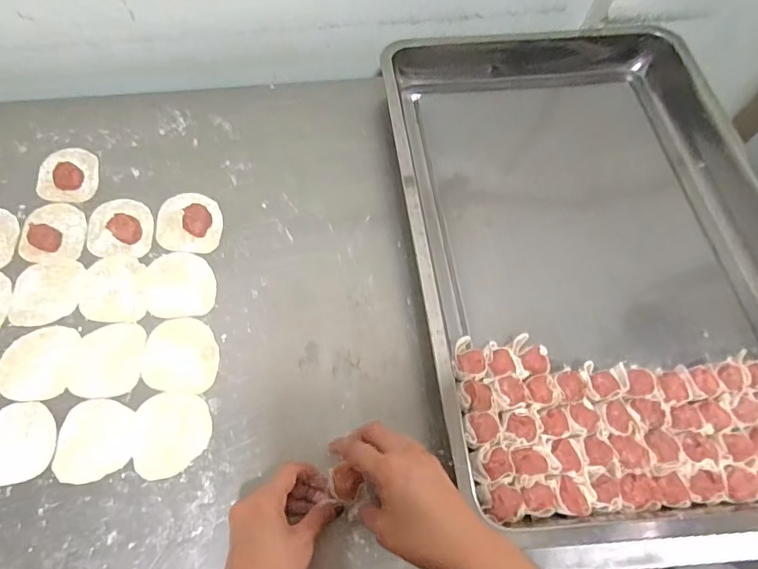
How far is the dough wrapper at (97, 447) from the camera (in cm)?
47.1
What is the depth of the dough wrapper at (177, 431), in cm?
46.7
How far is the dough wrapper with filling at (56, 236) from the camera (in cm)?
57.7
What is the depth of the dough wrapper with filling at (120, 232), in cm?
56.9
